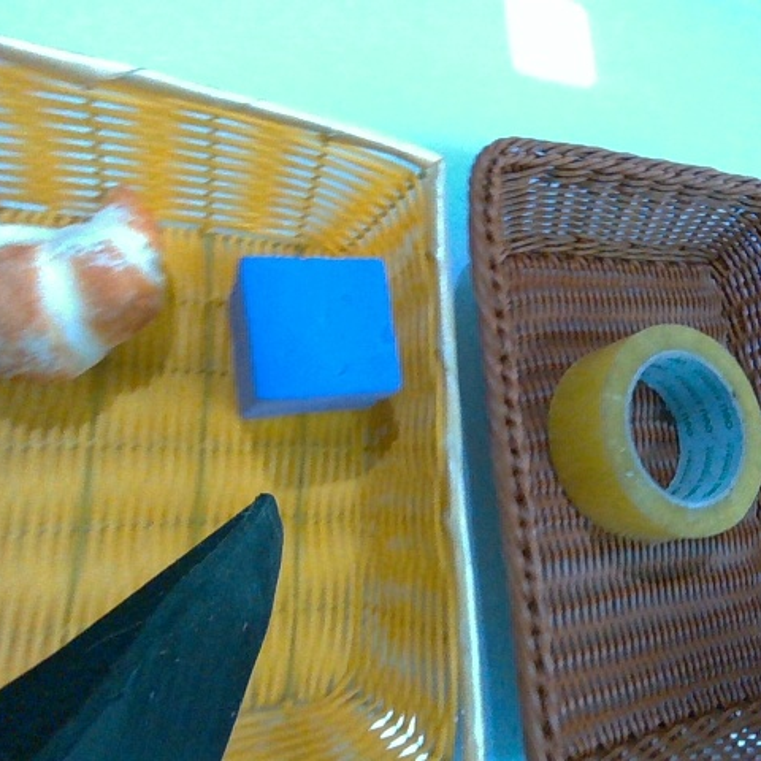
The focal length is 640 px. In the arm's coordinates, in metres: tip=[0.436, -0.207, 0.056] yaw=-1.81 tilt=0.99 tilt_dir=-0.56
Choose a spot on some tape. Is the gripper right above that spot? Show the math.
Tape: pixel (706, 392)
Where the gripper would land: (268, 597)
Offset right in the image ~ 0.211 m
Offset up in the image ~ 0.117 m
Image right, in the arm's axes = (cos(yaw), sin(yaw)) = (cos(-1.81), sin(-1.81)) = (-0.237, -0.972)
Image up, in the arm's axes = (-sin(yaw), cos(yaw)) = (0.972, -0.237)
Move = offset right * image right + offset up * image up = 0.211 * (-0.237, -0.972) + 0.117 * (0.972, -0.237) = (0.064, -0.233) m
Target = tip + move = (0.436, -0.207) + (0.064, -0.233) = (0.500, -0.440) m
Length of the move = sqrt(0.064**2 + (-0.233)**2) = 0.242 m
Lined up (within 0.02 m)? 0.242 >= 0.02, so no
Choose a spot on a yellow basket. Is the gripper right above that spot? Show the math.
Yellow basket: pixel (103, 471)
Where the gripper would land: (268, 597)
Offset right in the image ~ -0.074 m
Offset up in the image ~ 0.046 m
Image right, in the arm's axes = (cos(yaw), sin(yaw)) = (cos(-1.81), sin(-1.81)) = (-0.237, -0.972)
Image up, in the arm's axes = (-sin(yaw), cos(yaw)) = (0.972, -0.237)
Move = offset right * image right + offset up * image up = -0.074 * (-0.237, -0.972) + 0.046 * (0.972, -0.237) = (0.062, 0.061) m
Target = tip + move = (0.436, -0.207) + (0.062, 0.061) = (0.498, -0.146) m
Length of the move = sqrt(0.062**2 + 0.061**2) = 0.087 m
Lined up (within 0.02 m)? 0.087 >= 0.02, so no
